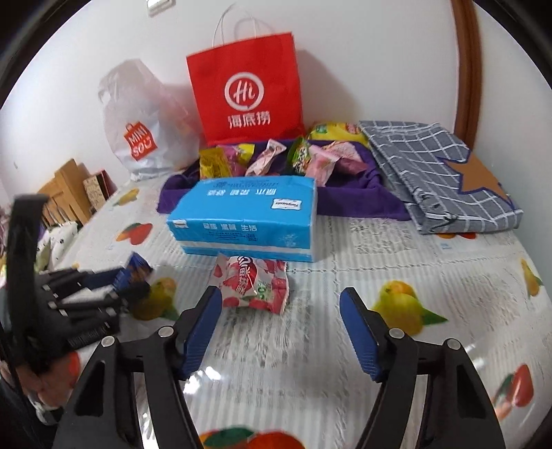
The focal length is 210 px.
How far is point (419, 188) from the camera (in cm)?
22.2
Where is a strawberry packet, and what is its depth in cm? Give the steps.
Pixel: (253, 283)
Endpoints: (209, 278), (289, 288)
Apparent span = sqrt((289 - 209)**2 + (288 - 278)**2) = 81 px
Actual span ~ 7.5 cm
Depth = focal length * actual span / apparent span = 210 * 7.5 / 81 = 19.4 cm
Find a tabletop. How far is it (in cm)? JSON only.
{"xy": [414, 241], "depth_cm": 21.6}
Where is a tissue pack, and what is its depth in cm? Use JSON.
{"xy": [244, 217], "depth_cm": 19.0}
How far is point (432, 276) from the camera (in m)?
0.178
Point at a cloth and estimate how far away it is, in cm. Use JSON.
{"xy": [348, 204], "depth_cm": 25.3}
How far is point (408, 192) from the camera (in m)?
0.260
